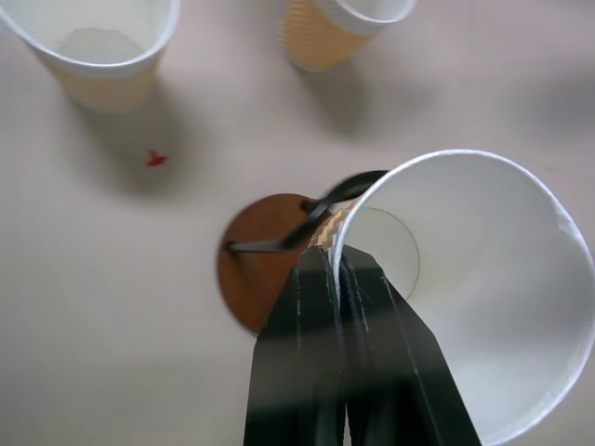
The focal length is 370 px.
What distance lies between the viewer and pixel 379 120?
1.051 ft

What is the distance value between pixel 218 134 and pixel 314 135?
7.8 centimetres

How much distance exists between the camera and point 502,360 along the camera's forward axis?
0.10 metres

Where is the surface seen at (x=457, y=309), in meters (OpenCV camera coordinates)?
(0.060, 0.032, 0.134)

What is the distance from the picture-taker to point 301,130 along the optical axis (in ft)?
0.96

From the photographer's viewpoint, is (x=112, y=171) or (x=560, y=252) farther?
(x=112, y=171)

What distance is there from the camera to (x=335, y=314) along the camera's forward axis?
0.07 meters

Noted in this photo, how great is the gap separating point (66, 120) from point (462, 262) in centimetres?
24.0

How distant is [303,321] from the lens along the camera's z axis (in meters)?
0.06

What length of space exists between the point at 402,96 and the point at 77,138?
0.26 meters

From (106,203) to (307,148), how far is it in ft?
0.49

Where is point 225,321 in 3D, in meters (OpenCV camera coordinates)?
(-0.046, 0.068, 0.253)

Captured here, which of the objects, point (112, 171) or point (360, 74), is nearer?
point (112, 171)

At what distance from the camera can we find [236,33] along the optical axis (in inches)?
10.91

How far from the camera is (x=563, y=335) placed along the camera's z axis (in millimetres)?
94

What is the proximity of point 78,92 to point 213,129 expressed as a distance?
89mm

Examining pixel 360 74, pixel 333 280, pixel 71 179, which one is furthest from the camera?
pixel 360 74

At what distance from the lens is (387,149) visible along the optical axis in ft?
1.05

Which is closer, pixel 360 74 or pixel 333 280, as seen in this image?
pixel 333 280

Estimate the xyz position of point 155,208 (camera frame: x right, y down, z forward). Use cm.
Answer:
(-9.1, -1.0, 24.4)

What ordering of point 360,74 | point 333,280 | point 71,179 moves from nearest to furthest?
point 333,280 < point 71,179 < point 360,74

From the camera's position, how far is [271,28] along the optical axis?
0.29 metres

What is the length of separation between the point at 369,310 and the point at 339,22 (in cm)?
21.1
